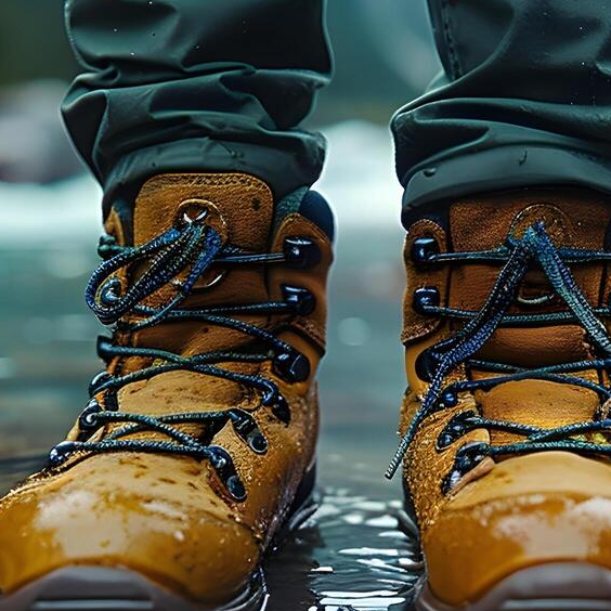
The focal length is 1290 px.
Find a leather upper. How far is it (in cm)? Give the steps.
Pixel: (173, 485)
Edge pixels: (116, 563), (275, 202)
Apparent size = sqrt((275 - 116)**2 + (563 - 202)**2) = 394 px
True size ~ 16.4 cm
Distance = focal length * true size / apparent size = 1290 * 16.4 / 394 = 53.7 cm
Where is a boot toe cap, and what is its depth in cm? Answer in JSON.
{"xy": [118, 538], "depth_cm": 48.9}
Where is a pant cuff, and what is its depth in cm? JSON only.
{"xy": [525, 174], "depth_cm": 57.9}
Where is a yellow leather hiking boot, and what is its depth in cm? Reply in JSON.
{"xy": [170, 436], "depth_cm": 56.4}
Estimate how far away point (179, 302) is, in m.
0.610
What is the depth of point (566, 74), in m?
0.581
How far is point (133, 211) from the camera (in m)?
0.623
